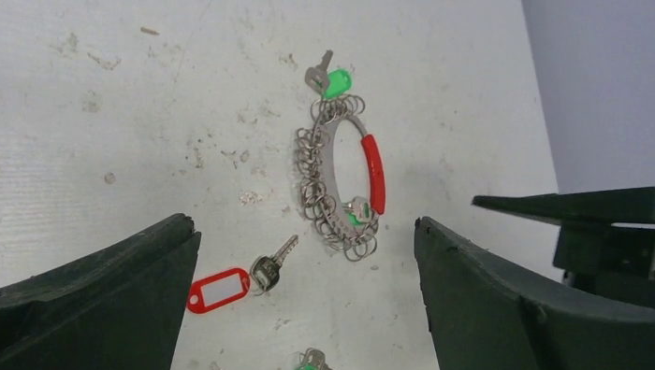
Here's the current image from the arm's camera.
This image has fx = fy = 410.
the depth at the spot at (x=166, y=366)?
~12.0cm.
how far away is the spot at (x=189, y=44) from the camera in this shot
~30.0cm.
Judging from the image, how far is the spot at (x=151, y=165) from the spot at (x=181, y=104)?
~5.2cm.
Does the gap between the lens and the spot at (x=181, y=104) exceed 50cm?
No.
